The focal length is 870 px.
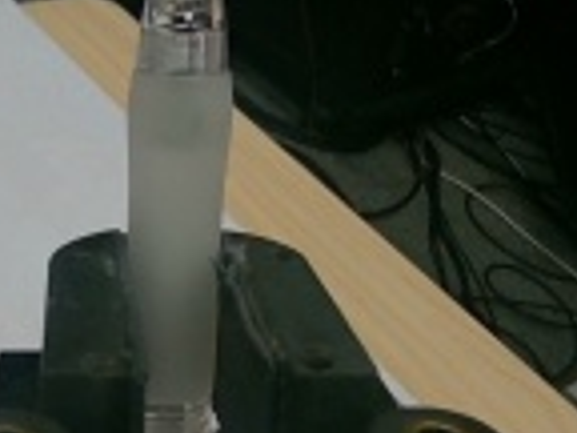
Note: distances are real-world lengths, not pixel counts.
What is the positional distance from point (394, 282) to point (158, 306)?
1.335ft

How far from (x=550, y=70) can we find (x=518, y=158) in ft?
0.67

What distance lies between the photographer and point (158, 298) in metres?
0.10

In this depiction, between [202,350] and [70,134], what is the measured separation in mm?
387

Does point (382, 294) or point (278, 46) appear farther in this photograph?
point (278, 46)

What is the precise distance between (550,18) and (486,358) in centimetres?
167.8

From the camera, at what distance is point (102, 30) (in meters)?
0.60

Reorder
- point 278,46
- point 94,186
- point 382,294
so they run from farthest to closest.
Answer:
point 278,46 → point 382,294 → point 94,186

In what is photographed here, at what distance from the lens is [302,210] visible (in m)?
0.52

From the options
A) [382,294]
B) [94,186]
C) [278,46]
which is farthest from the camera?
[278,46]

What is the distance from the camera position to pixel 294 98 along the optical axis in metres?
1.75

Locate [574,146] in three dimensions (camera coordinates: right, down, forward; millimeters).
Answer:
(496, -123, 1711)

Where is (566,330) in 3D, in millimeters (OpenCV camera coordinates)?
(448, 192, 1572)

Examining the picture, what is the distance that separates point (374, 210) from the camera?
5.413 ft

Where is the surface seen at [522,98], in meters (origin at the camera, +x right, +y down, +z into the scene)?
(0.503, -0.260, 2.111)

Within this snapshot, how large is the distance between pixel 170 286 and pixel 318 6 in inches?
61.68

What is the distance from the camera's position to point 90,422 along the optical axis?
0.07 m

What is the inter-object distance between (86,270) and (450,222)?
1.64m

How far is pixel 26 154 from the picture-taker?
44.1cm

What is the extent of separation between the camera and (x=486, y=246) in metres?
1.68

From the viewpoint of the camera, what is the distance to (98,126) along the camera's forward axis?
0.48 meters

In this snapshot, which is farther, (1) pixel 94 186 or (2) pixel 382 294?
(2) pixel 382 294
